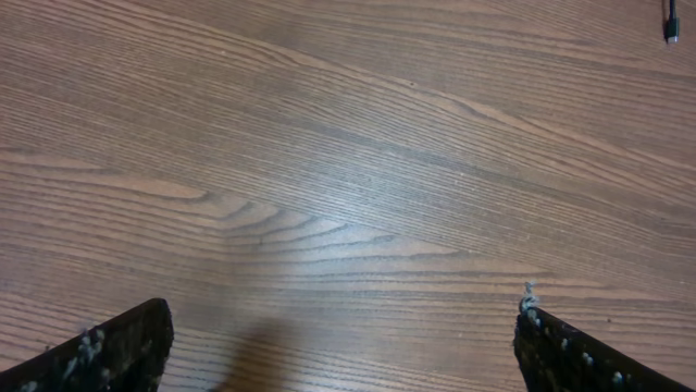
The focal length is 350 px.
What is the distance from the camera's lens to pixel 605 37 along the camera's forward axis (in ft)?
1.41

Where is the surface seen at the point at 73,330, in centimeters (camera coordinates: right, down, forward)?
(-23.2, 11.2, 29.4)

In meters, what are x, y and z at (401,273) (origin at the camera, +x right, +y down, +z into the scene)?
(0.052, 0.076, 0.347)

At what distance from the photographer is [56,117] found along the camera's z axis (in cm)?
31.5

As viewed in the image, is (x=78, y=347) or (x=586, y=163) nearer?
(x=78, y=347)

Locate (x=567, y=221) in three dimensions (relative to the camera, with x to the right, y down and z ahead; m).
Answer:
(0.240, 0.027, 0.386)

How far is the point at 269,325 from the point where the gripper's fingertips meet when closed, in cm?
25.0

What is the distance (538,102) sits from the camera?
40.1cm

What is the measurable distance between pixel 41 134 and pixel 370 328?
1.132 feet

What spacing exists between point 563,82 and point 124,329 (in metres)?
0.48

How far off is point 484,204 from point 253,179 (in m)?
0.24

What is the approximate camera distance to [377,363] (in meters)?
0.33

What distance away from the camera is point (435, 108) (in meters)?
0.38

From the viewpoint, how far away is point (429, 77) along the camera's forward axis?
0.38 metres

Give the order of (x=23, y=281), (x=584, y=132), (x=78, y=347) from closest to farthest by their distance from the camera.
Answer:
(x=78, y=347), (x=23, y=281), (x=584, y=132)

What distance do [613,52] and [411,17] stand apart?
10.24 inches

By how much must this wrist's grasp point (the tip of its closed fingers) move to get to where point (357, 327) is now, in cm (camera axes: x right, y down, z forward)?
(0.8, 8.9, 23.8)

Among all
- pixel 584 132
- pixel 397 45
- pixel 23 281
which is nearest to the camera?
pixel 23 281

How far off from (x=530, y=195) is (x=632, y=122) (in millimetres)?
171

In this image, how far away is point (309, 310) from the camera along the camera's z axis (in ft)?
1.07

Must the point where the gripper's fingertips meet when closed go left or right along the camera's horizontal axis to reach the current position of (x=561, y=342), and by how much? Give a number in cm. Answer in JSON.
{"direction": "right", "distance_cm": 4.8}

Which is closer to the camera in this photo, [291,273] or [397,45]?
[291,273]

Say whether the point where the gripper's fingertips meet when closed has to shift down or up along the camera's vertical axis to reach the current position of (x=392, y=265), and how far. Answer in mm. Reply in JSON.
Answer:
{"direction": "down", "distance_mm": 33}

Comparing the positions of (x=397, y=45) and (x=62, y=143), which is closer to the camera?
(x=62, y=143)

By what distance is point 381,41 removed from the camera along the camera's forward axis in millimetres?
379

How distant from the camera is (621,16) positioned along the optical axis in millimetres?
439

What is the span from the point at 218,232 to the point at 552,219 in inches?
13.70
